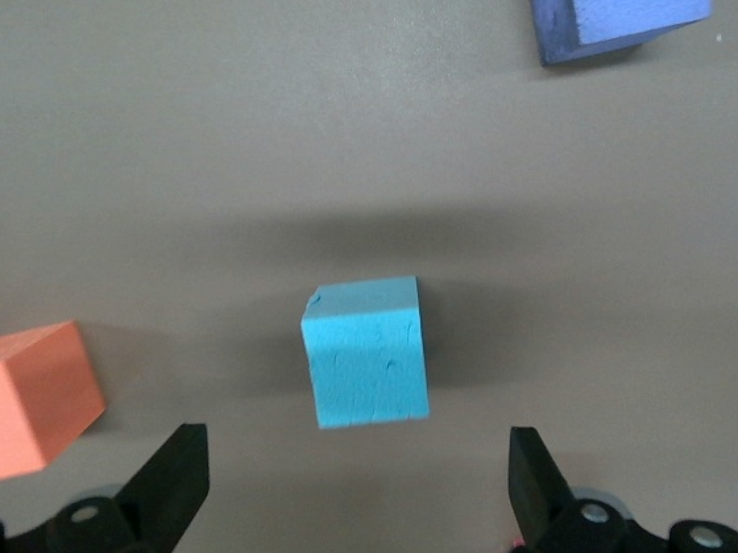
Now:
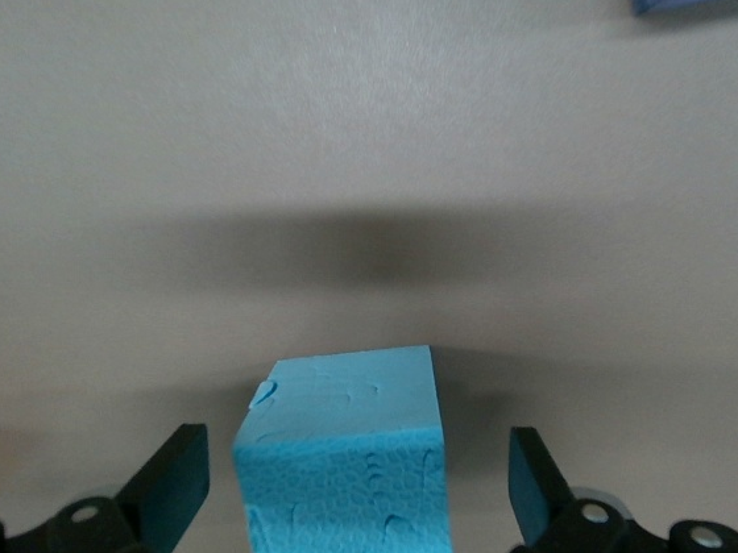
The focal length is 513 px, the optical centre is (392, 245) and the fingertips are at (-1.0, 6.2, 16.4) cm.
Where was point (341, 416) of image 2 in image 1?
[361, 307]
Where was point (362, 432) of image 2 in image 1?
[373, 313]
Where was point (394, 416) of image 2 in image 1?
[391, 305]
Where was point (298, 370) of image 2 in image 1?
[333, 289]
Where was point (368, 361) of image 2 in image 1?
[376, 284]
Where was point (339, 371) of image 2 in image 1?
[358, 289]
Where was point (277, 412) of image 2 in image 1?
[323, 307]
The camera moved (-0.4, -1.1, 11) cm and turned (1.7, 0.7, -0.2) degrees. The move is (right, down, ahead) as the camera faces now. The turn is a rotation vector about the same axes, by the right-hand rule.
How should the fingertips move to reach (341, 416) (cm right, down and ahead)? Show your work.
Same point in image 1: (361, 307)
Lens distortion: small
With the camera's turn undone = (361, 307) rotated by (-1.7, -0.7, 0.2) degrees = (354, 322)
Disparity in y = 322 − 416 = -94 px
Pixels from centre = 322 − 245 = 77 px
Depth = (focal length × move down − pixels from centre × move ahead) ÷ disparity = (513 × (-1.1) − 77 × 11) ÷ (-94) = (-564.3 − 847) ÷ (-94) = -1411.3 ÷ (-94) = 15.0 cm
Right of the camera = (x − centre x) × depth ÷ focal length = (341 − 392) × 15.0 ÷ 513 = -1.5 cm
Down from the camera = (y − centre y) × depth ÷ focal length = (416 − 245) × 15.0 ÷ 513 = 5.0 cm
Offset = (right, down, depth) − fingertips = (-1.5, 5.0, 15.0) − (-1.0, 6.2, 16.4) = (-0.5, -1.2, -1.4) cm
If I closed now, would that point be between the fingertips? maybe
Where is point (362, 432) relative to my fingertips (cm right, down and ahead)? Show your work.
Same point in image 1: (373, 313)
Lens distortion: small
With the camera's turn undone = (373, 313) rotated by (-1.7, -0.7, 0.2) degrees = (366, 329)
Disparity in y = 329 − 432 = -103 px
Pixels from centre = 329 − 245 = 84 px
Depth = (focal length × move down − pixels from centre × move ahead) ÷ disparity = (513 × (-1.1) − 84 × 11) ÷ (-103) = (-564.3 − 924) ÷ (-103) = -1488.3 ÷ (-103) = 14.4 cm
Right of the camera = (x − centre x) × depth ÷ focal length = (362 − 392) × 14.4 ÷ 513 = -0.8 cm
Down from the camera = (y − centre y) × depth ÷ focal length = (432 − 245) × 14.4 ÷ 513 = 5.2 cm
Offset = (right, down, depth) − fingertips = (-0.8, 5.2, 14.4) − (-1.0, 6.2, 16.4) = (0.2, -1.0, -2.0) cm
If I closed now, would that point be between the fingertips? maybe
